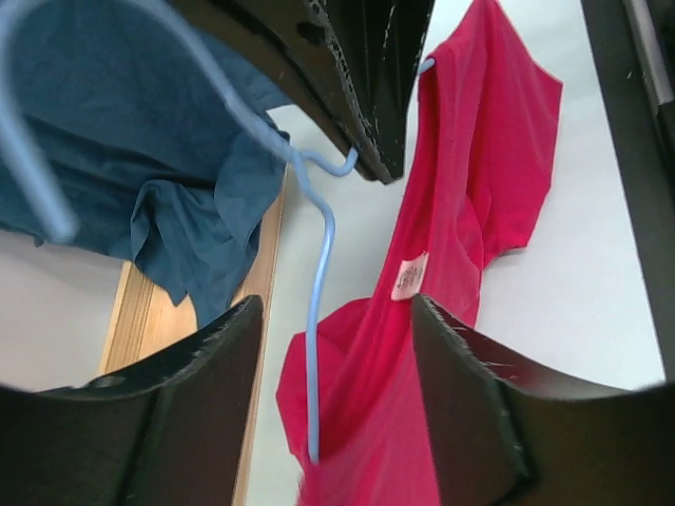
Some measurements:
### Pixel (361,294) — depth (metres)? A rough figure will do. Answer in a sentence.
The z-distance from the camera to pixel (361,294) is 0.46 m.

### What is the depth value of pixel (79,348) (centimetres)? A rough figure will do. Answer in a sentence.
Pixel (79,348) has a depth from the camera of 61 cm.

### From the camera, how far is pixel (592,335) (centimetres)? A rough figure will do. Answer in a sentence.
Pixel (592,335) lies at roughly 34 cm from the camera.

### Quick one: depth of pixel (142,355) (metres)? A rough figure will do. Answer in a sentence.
In this image, the depth of pixel (142,355) is roughly 0.59 m.

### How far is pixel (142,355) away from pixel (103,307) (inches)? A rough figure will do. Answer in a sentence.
In the real scene, pixel (142,355) and pixel (103,307) are separated by 5 in, point to point.

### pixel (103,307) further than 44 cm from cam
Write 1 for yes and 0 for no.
1

